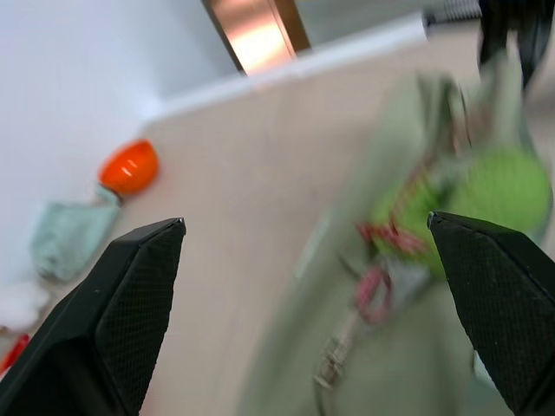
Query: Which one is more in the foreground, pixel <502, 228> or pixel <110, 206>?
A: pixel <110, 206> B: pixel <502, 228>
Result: B: pixel <502, 228>
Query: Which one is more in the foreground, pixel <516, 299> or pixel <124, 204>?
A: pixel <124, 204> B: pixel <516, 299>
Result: B: pixel <516, 299>
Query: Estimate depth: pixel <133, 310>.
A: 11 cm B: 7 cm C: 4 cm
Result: B: 7 cm
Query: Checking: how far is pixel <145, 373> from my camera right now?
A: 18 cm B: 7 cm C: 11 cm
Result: B: 7 cm
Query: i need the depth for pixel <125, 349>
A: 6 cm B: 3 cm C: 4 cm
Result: A: 6 cm
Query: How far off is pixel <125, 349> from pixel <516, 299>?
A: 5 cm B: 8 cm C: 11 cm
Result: B: 8 cm
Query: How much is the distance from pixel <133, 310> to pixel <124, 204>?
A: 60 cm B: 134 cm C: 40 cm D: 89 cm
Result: A: 60 cm
